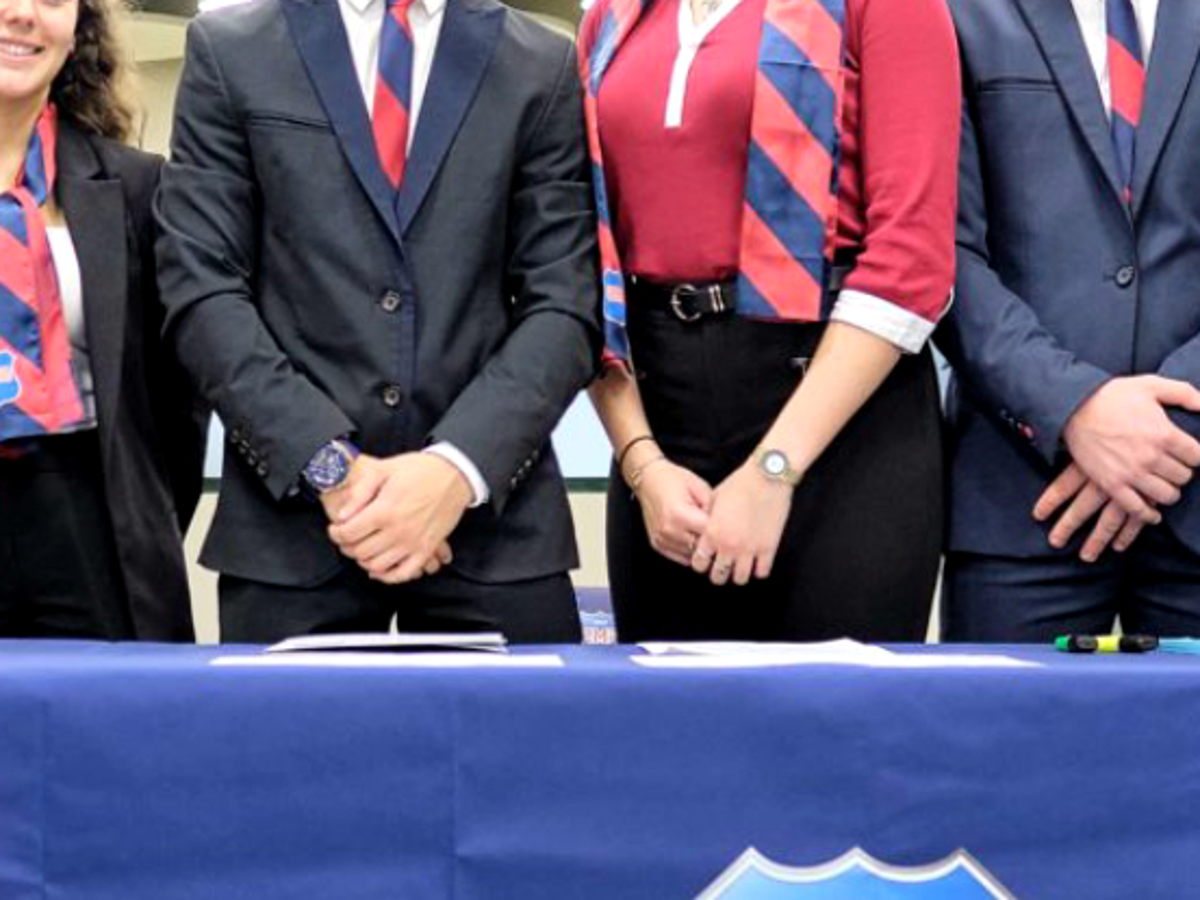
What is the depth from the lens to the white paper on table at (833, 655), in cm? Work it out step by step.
Edges: (628, 655), (1020, 657)
True span across the line of sight ~ 32.0 cm
Apparent span = sqrt((1020 - 628)**2 + (657 - 655)**2) = 392 px
Focal length ~ 2290 px
Distance = focal length * true span / apparent span = 2290 * 32.0 / 392 = 186.9 cm
